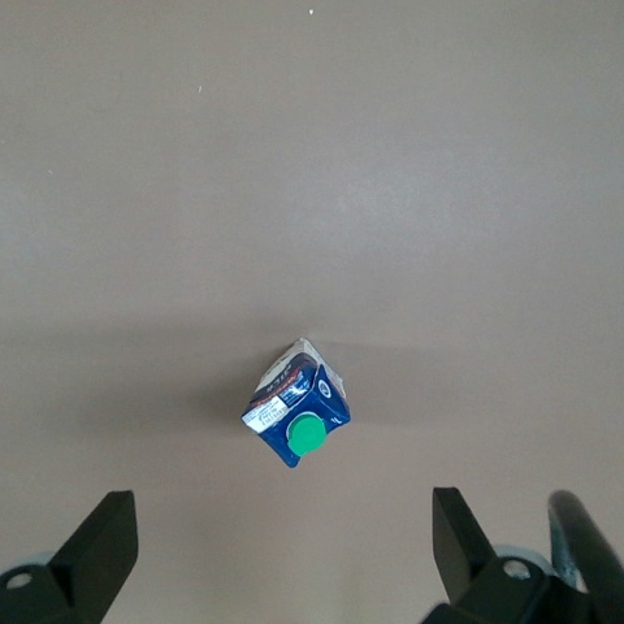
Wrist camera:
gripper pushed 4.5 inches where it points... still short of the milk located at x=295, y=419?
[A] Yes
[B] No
A

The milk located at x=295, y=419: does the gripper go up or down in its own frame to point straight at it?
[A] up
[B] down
B

